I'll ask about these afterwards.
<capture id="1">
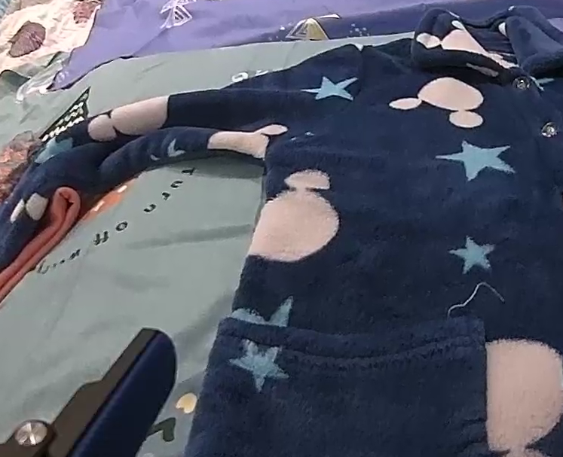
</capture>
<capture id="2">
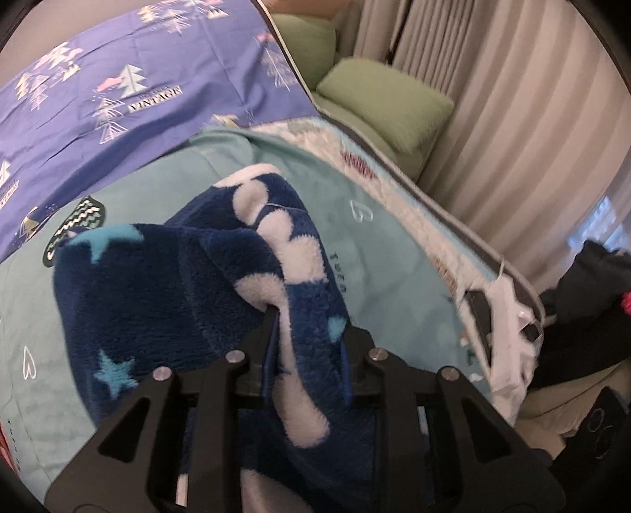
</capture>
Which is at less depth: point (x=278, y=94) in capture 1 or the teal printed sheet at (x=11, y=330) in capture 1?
The teal printed sheet at (x=11, y=330) in capture 1
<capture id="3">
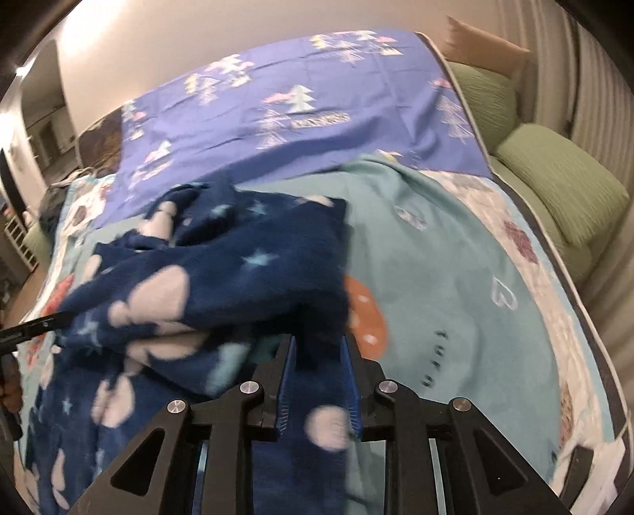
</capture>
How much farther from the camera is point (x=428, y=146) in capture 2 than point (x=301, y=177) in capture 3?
41.2 cm
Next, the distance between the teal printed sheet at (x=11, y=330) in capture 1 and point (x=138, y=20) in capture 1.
80.2 cm
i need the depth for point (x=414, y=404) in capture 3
6.6 cm
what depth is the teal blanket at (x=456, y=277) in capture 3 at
23.9 cm
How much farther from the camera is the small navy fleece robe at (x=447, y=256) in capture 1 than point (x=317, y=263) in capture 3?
5.9 cm
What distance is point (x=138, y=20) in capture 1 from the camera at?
91.1 cm
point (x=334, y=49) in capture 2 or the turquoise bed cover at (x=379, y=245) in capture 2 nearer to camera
The turquoise bed cover at (x=379, y=245) in capture 2
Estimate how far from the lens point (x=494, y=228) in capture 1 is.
25.0 cm
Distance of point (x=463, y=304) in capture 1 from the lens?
21.3 cm
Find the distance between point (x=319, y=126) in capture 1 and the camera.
36.3 cm
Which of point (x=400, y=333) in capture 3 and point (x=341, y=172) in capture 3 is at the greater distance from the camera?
Point (x=341, y=172) in capture 3
